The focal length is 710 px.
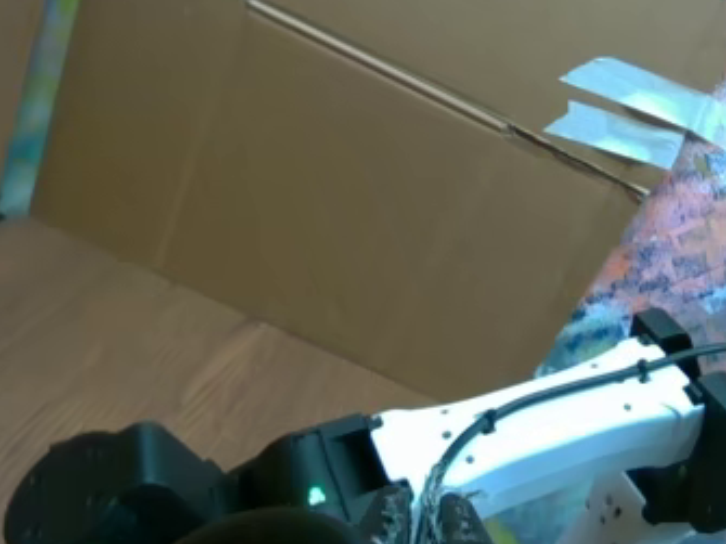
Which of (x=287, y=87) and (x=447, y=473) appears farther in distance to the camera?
(x=287, y=87)

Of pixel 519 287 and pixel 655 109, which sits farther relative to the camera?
pixel 519 287

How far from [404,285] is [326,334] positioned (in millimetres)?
154

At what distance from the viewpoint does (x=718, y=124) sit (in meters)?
0.890

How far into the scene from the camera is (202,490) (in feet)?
1.072

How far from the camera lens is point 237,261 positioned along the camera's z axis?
3.592ft

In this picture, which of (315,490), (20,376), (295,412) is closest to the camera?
(315,490)

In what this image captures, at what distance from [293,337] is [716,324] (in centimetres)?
64.3

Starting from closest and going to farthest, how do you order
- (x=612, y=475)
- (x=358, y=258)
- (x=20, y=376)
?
(x=612, y=475) → (x=20, y=376) → (x=358, y=258)

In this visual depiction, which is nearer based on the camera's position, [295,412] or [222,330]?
[295,412]

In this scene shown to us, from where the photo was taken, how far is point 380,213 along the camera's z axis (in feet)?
3.341

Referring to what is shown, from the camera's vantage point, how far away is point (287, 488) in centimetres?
35.0

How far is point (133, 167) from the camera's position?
1.069 meters

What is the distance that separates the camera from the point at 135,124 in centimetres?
104.2

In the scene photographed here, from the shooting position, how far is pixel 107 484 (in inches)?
11.98

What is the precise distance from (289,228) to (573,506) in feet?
2.170

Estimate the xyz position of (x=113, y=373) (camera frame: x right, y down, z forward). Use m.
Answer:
(-0.305, 0.126, 0.900)

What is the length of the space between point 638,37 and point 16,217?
3.035 ft

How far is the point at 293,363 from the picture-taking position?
106.2cm

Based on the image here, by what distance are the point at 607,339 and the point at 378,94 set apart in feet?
1.626

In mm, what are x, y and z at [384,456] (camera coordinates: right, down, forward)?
(12, 94, 360)

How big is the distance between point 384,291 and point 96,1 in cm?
56.2

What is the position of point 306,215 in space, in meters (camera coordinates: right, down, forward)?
(-0.080, -0.082, 1.043)
